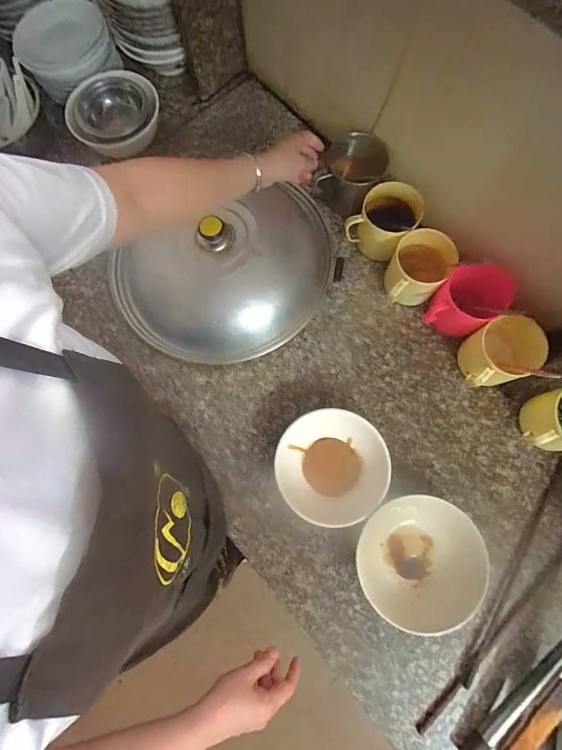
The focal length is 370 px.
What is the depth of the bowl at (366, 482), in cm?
59.9
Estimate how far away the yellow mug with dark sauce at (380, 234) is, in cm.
67.6
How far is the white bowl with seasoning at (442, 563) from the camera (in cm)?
56.8
